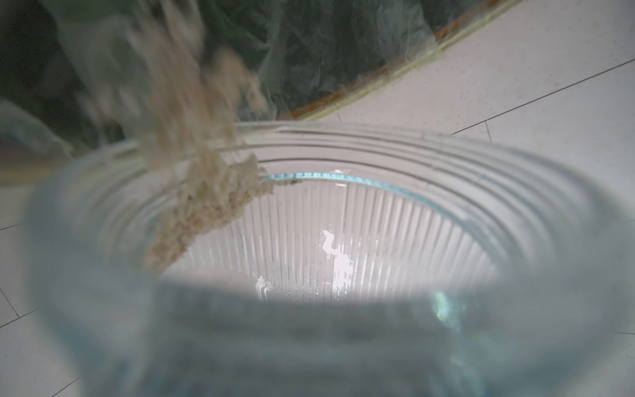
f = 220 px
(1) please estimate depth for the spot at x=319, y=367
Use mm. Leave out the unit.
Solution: 235
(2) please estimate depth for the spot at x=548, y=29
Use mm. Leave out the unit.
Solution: 200
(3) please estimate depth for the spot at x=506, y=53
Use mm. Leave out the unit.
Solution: 221
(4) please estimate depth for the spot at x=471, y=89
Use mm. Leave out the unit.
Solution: 248
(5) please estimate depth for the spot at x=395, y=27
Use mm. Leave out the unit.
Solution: 121
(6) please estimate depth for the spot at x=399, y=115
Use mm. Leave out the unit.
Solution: 300
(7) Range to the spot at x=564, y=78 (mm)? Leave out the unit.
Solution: 211
